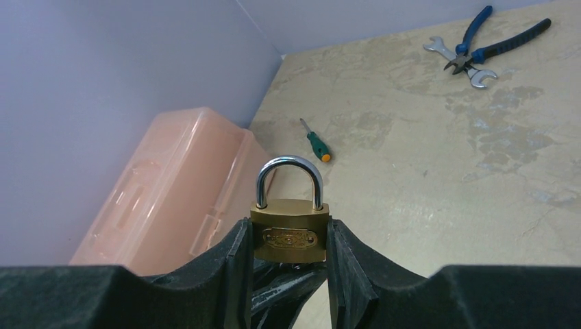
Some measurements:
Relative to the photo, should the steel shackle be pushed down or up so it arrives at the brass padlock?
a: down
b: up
a
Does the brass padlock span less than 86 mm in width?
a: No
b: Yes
b
